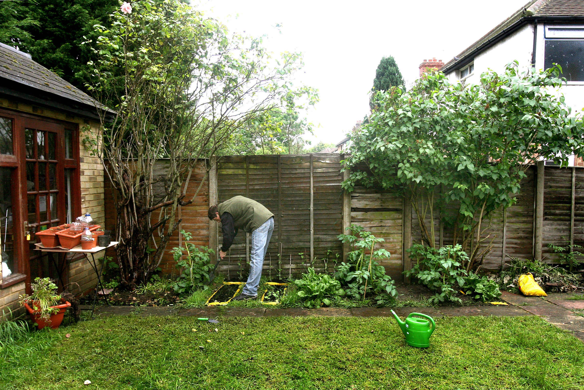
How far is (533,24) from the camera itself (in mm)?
9859

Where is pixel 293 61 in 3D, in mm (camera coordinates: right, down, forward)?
(33, -2171, 5562)

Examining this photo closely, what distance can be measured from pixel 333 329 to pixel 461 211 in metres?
2.72

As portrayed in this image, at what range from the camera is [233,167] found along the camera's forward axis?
19.3ft

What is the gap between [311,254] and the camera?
5871 millimetres

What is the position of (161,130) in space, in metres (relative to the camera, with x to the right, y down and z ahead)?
(-2.20, -1.08, 5.77)

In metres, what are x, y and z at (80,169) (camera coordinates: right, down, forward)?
(-3.21, -0.39, 5.20)

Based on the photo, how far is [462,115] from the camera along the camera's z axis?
491 centimetres

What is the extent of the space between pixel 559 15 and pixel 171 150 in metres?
11.3

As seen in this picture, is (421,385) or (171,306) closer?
(421,385)

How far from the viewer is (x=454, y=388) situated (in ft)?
9.25

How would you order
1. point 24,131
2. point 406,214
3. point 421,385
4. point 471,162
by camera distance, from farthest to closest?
1. point 406,214
2. point 471,162
3. point 24,131
4. point 421,385

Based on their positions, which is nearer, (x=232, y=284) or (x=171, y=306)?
(x=171, y=306)

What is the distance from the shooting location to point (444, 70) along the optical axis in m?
14.8

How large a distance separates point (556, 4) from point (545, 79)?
852 cm

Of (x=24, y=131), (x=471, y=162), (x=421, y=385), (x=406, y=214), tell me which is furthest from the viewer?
(x=406, y=214)

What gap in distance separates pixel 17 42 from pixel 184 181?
5.46 metres

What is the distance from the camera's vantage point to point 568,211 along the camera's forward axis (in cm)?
591

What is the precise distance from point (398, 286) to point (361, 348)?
237cm

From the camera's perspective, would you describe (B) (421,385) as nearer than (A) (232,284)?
Yes

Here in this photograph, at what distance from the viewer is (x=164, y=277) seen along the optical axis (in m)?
5.83

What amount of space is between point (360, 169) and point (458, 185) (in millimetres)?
1560

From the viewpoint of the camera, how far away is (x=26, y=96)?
154 inches
